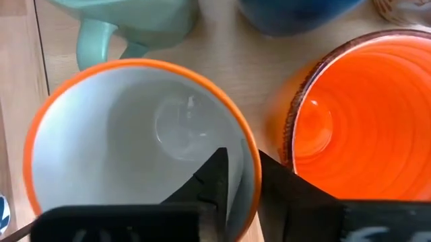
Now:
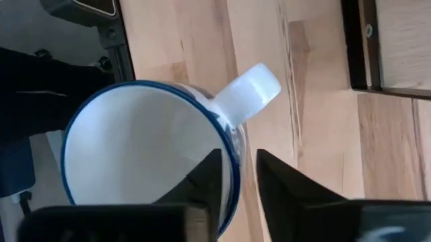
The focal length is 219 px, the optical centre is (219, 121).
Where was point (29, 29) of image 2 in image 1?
out of view
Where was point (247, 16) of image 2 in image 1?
[18, 128]
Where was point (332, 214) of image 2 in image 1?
on the gripper
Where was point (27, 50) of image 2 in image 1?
out of view
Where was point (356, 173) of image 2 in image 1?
out of view
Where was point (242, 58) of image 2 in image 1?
[14, 159]
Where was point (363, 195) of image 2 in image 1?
out of view
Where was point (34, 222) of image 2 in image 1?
on the gripper
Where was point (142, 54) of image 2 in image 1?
out of view
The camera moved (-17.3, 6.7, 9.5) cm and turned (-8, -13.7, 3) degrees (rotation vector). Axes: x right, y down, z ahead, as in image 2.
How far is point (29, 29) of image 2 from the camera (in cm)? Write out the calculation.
In image 1: out of view, so can't triangulate
Estimated depth: about 122.7 cm
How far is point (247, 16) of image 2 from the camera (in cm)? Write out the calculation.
In image 1: (18, 128)
Lens distortion: small
Without the rotation = (18, 128) rotated by (8, 13.7, -3) degrees = (98, 106)
Shift in x = 98 - 247 = -149 px
Pixels from centre = 98 - 219 = -121 px
Depth = (focal length * move right - pixels from centre * move ahead) / shift = (219 * (-17.3) - (-121) * 9.5) / (-149) = (-3788.7 - (-1149.5)) / (-149) = -2639.2 / (-149) = 17.7 cm
